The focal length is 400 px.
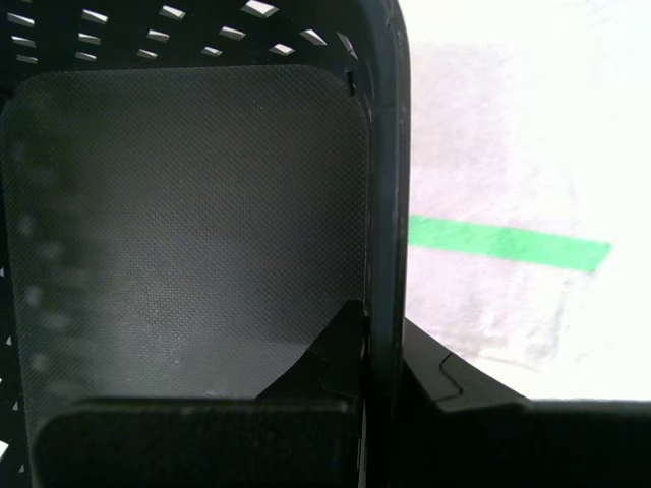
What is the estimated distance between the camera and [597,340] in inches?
9.12

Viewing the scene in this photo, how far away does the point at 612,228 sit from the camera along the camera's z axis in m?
0.232

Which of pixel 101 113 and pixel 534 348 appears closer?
pixel 101 113

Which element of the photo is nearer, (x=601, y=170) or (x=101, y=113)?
(x=101, y=113)

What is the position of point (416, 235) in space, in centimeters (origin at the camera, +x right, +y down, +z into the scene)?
(5.4, -0.7, 25.2)

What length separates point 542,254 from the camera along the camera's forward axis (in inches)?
9.39

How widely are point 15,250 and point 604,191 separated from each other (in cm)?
32.1

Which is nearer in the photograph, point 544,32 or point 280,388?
point 280,388

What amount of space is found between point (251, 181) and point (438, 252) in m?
0.136

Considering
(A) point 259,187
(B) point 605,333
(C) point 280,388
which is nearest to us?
(C) point 280,388

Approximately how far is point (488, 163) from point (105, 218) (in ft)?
0.710

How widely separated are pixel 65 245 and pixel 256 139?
10.7 cm

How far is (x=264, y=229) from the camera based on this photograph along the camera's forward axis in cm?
16.6

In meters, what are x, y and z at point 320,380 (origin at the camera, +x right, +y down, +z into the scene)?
(-0.002, 0.021, 0.063)

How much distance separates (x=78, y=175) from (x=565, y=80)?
0.275 m

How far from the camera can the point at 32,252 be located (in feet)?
0.615

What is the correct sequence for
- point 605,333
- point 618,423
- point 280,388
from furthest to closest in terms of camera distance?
point 605,333
point 280,388
point 618,423

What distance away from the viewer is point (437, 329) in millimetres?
248

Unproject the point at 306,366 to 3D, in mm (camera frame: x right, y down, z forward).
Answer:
(-4, 21, 68)

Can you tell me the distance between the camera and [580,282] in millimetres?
234

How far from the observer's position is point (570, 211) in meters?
0.237

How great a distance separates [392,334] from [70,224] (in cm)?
17.5

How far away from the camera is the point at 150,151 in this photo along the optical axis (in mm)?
171
